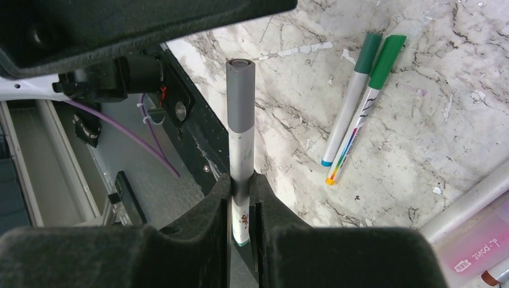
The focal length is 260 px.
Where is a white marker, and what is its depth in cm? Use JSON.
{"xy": [239, 66], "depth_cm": 10.2}
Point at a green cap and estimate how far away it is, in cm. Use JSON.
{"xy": [395, 41], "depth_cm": 19.1}
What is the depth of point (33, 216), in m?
1.594
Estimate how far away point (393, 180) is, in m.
0.221
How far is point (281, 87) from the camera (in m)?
0.281
